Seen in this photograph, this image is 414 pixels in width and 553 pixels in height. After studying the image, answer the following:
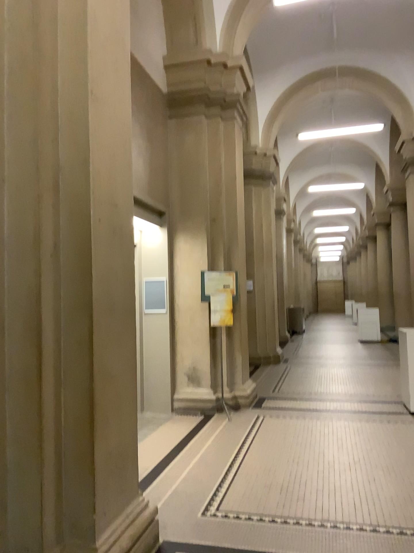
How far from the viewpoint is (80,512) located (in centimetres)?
230

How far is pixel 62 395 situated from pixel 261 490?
1.89 meters

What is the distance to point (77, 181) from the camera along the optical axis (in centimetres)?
238

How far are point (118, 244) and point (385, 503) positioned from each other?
2527 millimetres

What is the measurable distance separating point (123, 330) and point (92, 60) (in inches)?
58.2

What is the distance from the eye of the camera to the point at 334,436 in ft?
15.2

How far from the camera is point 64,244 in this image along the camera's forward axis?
2348 mm

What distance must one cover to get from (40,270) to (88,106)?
89cm

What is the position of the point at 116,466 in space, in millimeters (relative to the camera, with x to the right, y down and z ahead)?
(-495, 1037, 2496)

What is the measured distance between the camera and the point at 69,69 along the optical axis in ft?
7.87

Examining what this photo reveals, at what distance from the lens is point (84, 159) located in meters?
2.38

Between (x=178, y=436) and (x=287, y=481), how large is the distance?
151cm

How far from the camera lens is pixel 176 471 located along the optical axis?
386 centimetres

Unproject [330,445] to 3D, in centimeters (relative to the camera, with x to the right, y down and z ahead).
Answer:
(117, 162, 440)

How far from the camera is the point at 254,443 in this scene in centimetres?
454

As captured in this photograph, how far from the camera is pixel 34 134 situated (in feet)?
7.38

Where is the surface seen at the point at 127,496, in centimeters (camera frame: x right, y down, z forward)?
(-45, 123, 257)

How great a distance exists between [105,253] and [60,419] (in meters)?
0.89
